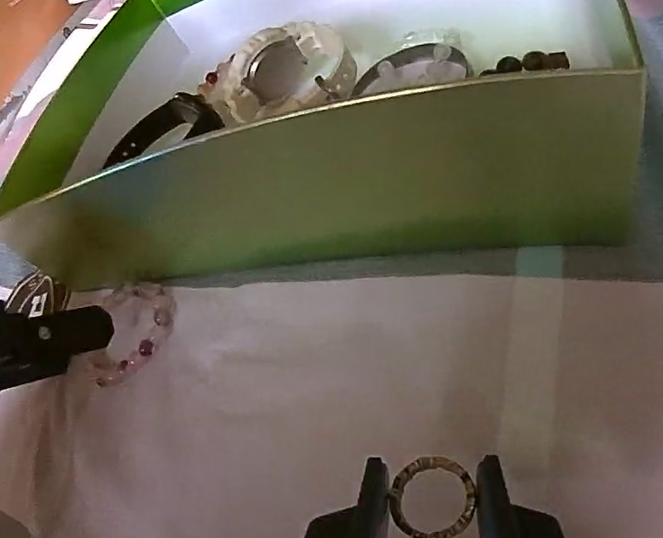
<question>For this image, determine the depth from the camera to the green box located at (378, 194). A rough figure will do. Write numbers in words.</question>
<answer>fifteen centimetres</answer>
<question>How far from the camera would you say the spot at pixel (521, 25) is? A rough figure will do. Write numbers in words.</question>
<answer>twenty-two centimetres</answer>
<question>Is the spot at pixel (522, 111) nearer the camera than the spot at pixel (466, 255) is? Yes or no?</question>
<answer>yes</answer>
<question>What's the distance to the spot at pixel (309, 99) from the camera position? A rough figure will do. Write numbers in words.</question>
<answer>twenty-two centimetres</answer>
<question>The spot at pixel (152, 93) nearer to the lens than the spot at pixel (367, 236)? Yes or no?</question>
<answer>no</answer>
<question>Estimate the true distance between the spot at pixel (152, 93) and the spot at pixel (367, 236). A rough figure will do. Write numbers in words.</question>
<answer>twenty-three centimetres</answer>
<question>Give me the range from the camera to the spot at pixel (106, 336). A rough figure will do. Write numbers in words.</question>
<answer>twenty-one centimetres</answer>
